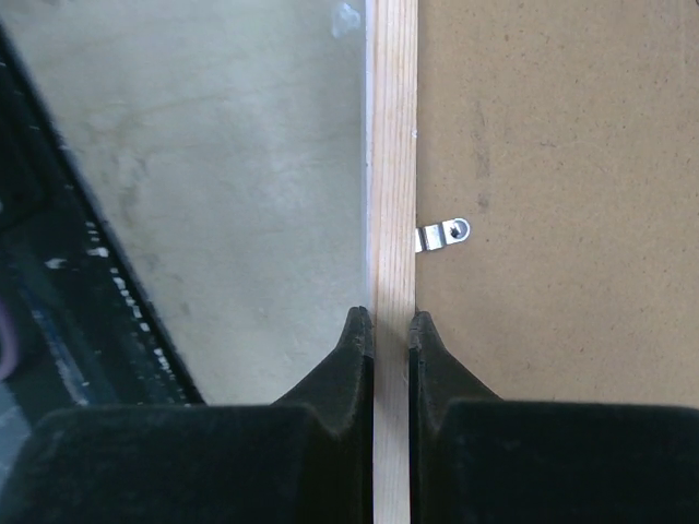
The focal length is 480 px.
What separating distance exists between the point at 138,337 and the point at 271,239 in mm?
108

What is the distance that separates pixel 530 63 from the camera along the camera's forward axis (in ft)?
0.521

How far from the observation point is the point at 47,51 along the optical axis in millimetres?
295

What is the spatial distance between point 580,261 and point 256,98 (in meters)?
0.189

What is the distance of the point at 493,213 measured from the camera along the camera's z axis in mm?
167

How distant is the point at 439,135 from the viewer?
162 mm

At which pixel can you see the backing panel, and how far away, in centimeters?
(637, 273), 17.0 centimeters

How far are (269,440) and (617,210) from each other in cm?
17.3

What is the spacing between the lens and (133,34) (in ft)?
0.914

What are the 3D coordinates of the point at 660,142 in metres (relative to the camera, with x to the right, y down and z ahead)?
(0.113, -0.044, 0.162)

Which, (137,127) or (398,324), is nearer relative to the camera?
(398,324)

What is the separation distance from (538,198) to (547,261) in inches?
0.94

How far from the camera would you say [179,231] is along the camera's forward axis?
0.951ft

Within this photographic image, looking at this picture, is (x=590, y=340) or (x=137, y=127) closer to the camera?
(x=590, y=340)

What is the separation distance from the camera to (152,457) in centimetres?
3.3

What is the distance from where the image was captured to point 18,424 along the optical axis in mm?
333

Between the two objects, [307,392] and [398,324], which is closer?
[307,392]

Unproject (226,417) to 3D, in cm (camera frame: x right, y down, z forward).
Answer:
(-0.9, 1.1, 3.5)
